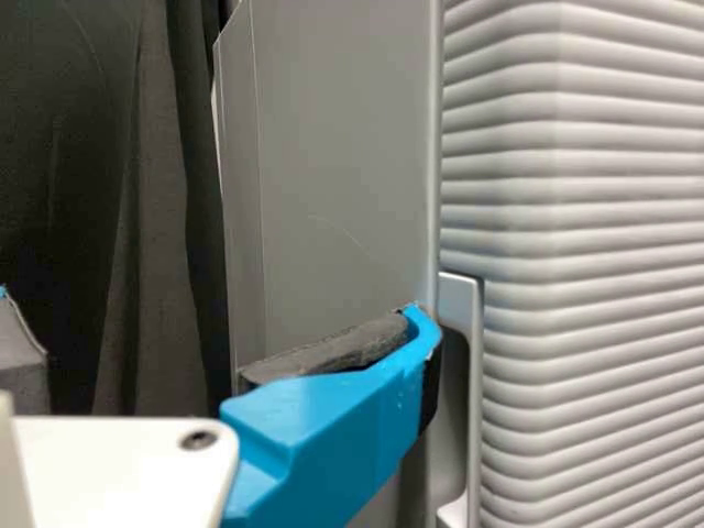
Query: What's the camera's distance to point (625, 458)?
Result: roughly 14.3 centimeters
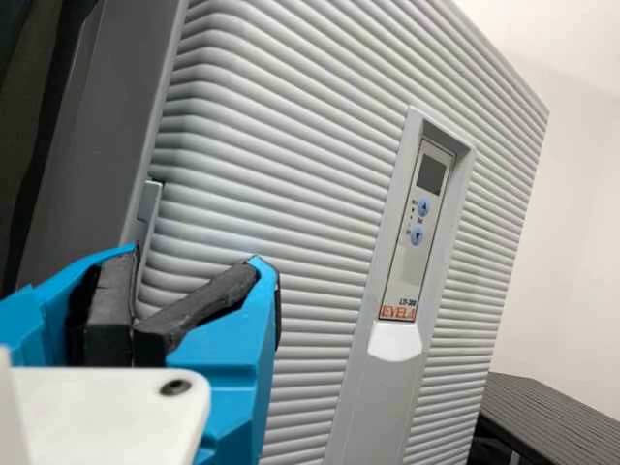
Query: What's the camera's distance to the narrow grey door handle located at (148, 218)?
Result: roughly 18.5 centimeters
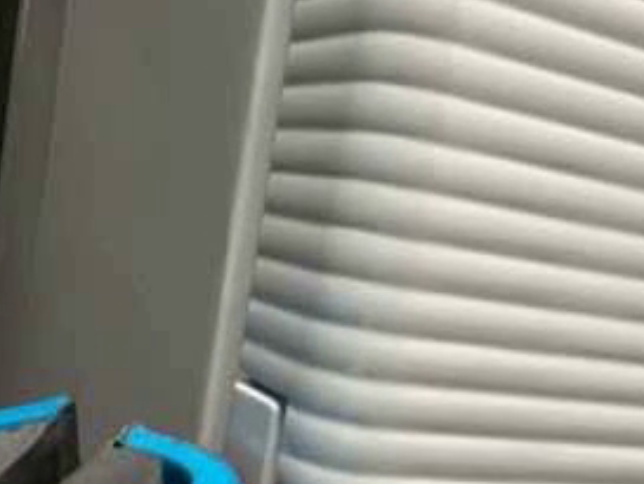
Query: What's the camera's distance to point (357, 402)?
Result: roughly 15.8 centimeters
